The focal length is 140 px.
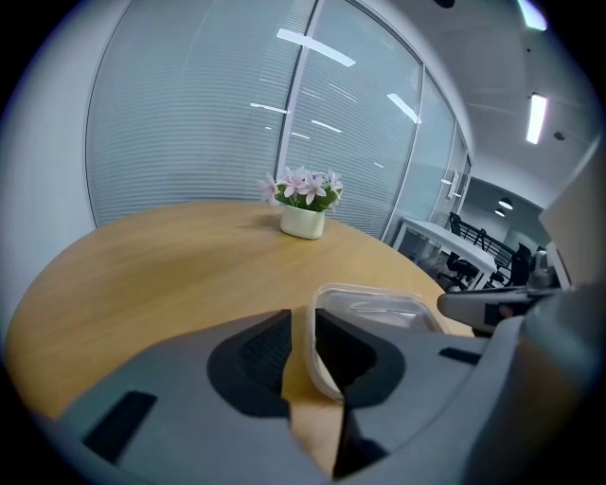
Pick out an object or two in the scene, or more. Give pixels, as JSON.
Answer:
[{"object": "glass wall", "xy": [189, 115]}]

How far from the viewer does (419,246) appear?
194.9 centimetres

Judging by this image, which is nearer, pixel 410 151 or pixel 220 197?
pixel 220 197

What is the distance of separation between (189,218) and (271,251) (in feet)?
0.983

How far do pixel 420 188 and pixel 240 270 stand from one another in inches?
72.17

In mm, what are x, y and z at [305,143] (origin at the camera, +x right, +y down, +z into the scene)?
(7, -520, 651)

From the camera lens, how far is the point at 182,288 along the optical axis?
15.9cm

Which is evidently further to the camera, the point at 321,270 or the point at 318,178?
the point at 318,178

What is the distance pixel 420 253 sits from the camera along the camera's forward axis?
209.3 cm

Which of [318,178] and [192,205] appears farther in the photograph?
[192,205]

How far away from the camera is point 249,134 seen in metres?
0.531

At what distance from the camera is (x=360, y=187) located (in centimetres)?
92.6

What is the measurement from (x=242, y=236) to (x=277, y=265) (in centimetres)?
13.7

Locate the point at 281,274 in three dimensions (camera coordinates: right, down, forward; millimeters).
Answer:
(-37, 51, 237)

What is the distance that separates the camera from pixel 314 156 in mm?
707

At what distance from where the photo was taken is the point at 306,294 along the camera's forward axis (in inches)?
8.13

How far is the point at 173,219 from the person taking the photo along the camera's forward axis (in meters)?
0.338

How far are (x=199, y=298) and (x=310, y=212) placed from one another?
29.6cm
